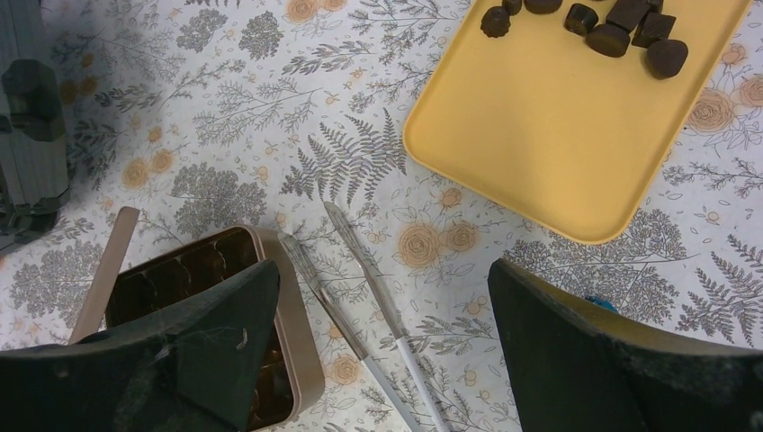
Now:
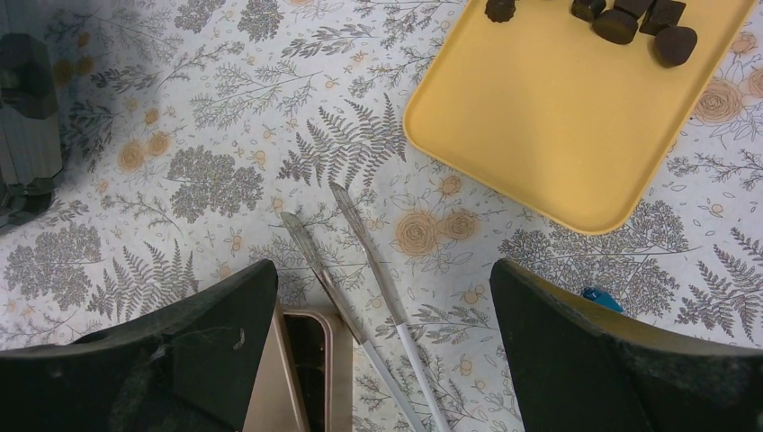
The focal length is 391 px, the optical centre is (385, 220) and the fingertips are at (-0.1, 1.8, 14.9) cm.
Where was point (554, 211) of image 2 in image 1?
[553, 222]
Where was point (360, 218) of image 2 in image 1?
[358, 234]
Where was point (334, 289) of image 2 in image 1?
[332, 305]
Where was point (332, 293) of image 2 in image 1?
[330, 310]
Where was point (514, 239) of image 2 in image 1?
[514, 250]
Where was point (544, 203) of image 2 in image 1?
[543, 214]
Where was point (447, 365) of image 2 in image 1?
[452, 376]
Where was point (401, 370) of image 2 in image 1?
[406, 381]
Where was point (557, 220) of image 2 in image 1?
[556, 231]
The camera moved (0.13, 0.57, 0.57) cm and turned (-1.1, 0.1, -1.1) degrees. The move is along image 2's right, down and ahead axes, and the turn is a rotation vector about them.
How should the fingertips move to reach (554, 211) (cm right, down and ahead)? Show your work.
Match in image 1: (553, 222)
Lens distortion: small
With the camera's turn undone = (553, 222) rotated by (1.1, -0.1, 1.1) degrees = (552, 218)
Disparity in y = 218 − 211 = 7 px, too small to triangulate
Depth by eye ≈ 34.5 cm
Right of the camera ≈ 15.1 cm
Down from the camera ≈ -0.8 cm
From the fingertips = (right, down, depth) − fingertips = (15.1, -0.8, 34.5) − (-0.1, 1.8, 14.9) = (15.2, -2.6, 19.6) cm
Between the fingers? no
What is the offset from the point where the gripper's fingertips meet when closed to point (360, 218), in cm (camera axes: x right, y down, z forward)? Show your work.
Match in image 1: (358, 234)
Lens distortion: small
With the camera's turn undone = (358, 234) rotated by (1.1, -0.1, 1.1) degrees = (357, 226)
Disparity in y = 226 − 218 = 8 px, too small to triangulate
Depth by eye ≈ 39.2 cm
Right of the camera = (x − centre x) × depth ÷ focal length = (360 − 385) × 39.2 ÷ 391 = -2.5 cm
Down from the camera = (y − centre y) × depth ÷ focal length = (218 − 220) × 39.2 ÷ 391 = -0.2 cm
From the fingertips = (right, down, depth) − fingertips = (-2.5, -0.2, 39.2) − (-0.1, 1.8, 14.9) = (-2.4, -2.0, 24.3) cm
Between the fingers? no
